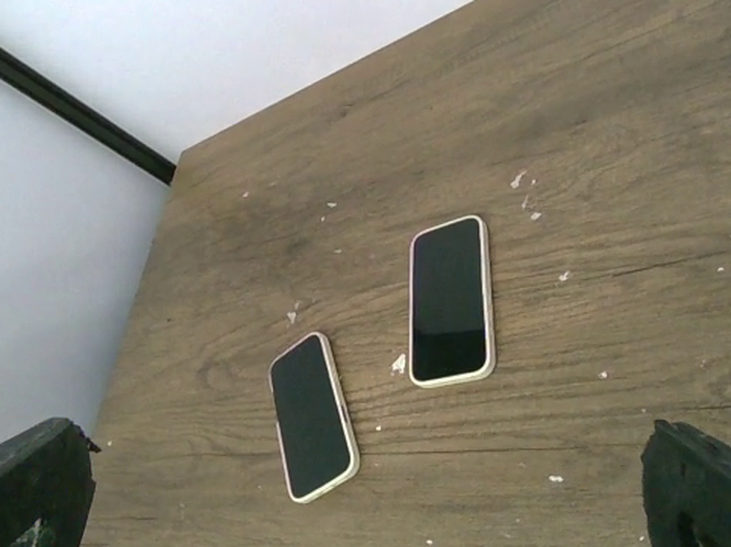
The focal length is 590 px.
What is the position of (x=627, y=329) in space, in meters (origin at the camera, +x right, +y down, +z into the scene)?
(0.184, 0.039, 0.420)

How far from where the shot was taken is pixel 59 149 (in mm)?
908

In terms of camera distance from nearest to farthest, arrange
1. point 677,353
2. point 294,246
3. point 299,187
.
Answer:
point 677,353 < point 294,246 < point 299,187

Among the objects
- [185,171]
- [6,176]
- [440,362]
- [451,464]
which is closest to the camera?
[451,464]

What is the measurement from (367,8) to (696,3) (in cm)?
37.4

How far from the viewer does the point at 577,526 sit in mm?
388

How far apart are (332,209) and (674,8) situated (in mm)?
390

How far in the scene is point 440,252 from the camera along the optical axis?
54.1 centimetres

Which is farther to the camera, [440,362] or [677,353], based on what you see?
[440,362]

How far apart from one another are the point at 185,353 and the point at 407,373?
1.122 ft

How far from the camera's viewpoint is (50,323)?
845 mm

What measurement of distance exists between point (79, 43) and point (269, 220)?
39.0cm

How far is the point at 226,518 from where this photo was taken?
0.578m

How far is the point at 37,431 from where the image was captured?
3.37 inches

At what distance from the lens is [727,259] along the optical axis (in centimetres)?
39.8

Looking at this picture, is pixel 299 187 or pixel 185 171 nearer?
pixel 299 187

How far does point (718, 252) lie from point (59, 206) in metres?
0.863

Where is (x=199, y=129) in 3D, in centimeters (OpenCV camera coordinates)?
(-27.5, -23.9, 96.4)

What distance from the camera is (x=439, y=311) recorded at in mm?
514

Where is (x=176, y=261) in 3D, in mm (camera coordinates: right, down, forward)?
(-275, -18, 857)

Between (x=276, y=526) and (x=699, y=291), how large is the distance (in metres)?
0.397

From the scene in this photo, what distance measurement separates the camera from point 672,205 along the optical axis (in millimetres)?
438

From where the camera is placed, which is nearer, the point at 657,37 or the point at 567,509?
the point at 567,509
